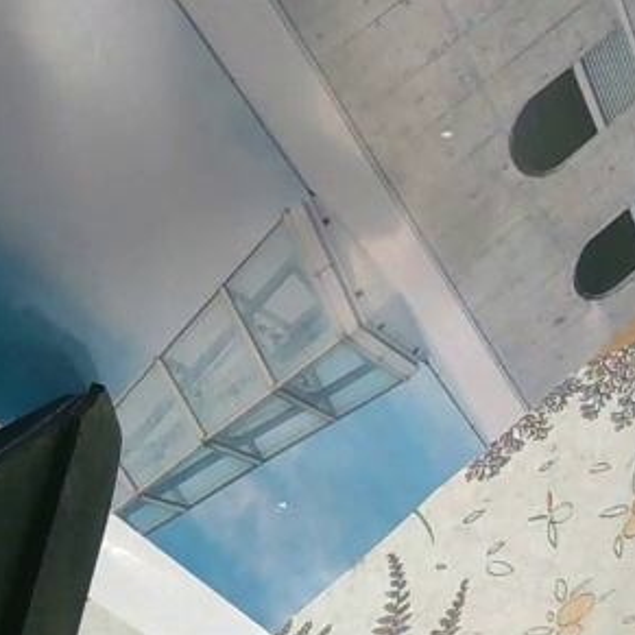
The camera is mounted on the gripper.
Q: In this picture, how far from the camera is the pane seen at x=276, y=297?
A: 15.9 cm
Q: Can you estimate how wide the pane seen at x=276, y=297 actually is?
A: 1.4 cm
